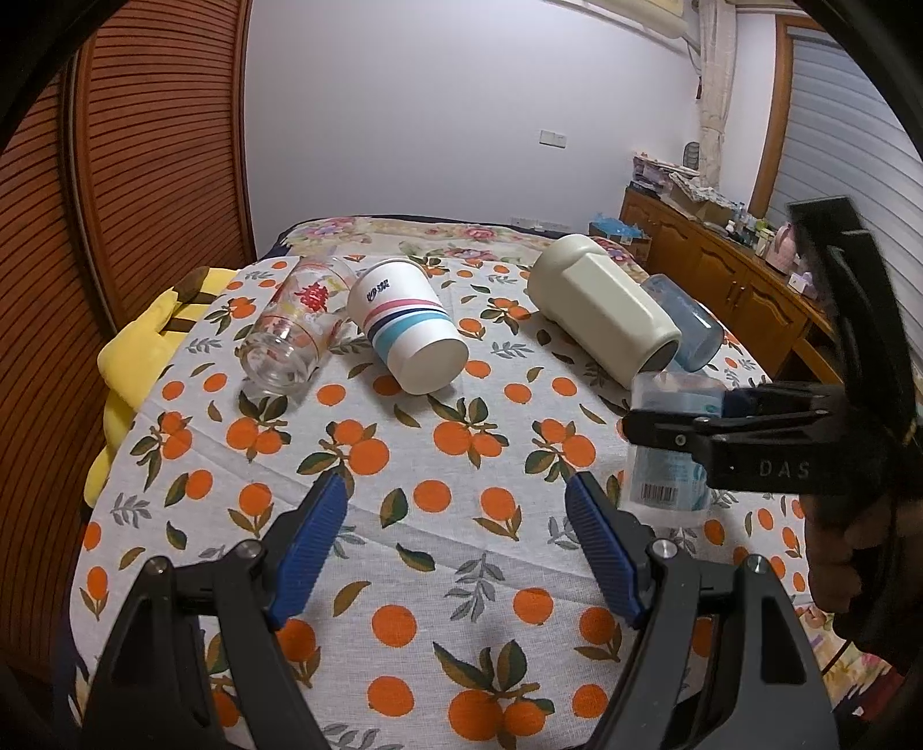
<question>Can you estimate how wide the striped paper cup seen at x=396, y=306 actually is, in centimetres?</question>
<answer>Around 5.4 centimetres, I'd say.</answer>
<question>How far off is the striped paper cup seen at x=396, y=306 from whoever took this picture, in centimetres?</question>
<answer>Somewhere near 22.9 centimetres.</answer>
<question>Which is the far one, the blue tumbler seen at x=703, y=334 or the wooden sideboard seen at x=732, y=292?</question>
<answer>It would be the wooden sideboard.</answer>
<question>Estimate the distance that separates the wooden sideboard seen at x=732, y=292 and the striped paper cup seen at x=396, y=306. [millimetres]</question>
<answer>1667 millimetres or so.</answer>
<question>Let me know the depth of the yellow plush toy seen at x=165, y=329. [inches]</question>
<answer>15.9 inches from the camera.</answer>
